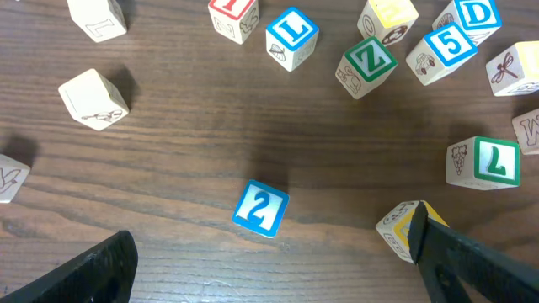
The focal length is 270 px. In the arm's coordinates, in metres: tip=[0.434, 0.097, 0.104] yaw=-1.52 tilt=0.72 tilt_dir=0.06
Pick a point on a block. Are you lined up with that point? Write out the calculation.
Block: at (90, 95)
Spot straight below the gripper: (269, 240)
Offset right in the image ≈ -0.129 m
Offset up in the image ≈ 0.100 m
Image right, in the arm's axes = (cos(yaw), sin(yaw)) = (cos(-1.52), sin(-1.52)) = (0.051, -0.999)
Image up, in the arm's axes = (-sin(yaw), cos(yaw)) = (0.999, 0.051)
Move = offset right * image right + offset up * image up = -0.129 * (0.051, -0.999) + 0.100 * (0.999, 0.051) = (0.093, 0.134) m
New position = tip + move = (0.434, 0.097) + (0.093, 0.134) = (0.527, 0.231) m
Length of the move = sqrt(0.093^2 + 0.134^2) = 0.163 m
Lined up (within 0.02 m)? 0.163 >= 0.02, so no
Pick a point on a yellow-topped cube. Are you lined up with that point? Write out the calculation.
Yellow-topped cube: at (388, 17)
Spot straight below the gripper: (269, 240)
Offset right in the image ≈ 0.093 m
Offset up in the image ≈ 0.167 m
Image right, in the arm's axes = (cos(yaw), sin(yaw)) = (cos(-1.52), sin(-1.52)) = (0.051, -0.999)
Image up, in the arm's axes = (-sin(yaw), cos(yaw)) = (0.999, 0.051)
Move = offset right * image right + offset up * image up = 0.093 * (0.051, -0.999) + 0.167 * (0.999, 0.051) = (0.172, -0.084) m
New position = tip + move = (0.434, 0.097) + (0.172, -0.084) = (0.606, 0.013) m
Length of the move = sqrt(0.172^2 + (-0.084)^2) = 0.191 m
Lined up (within 0.02 m)? 0.191 >= 0.02, so no
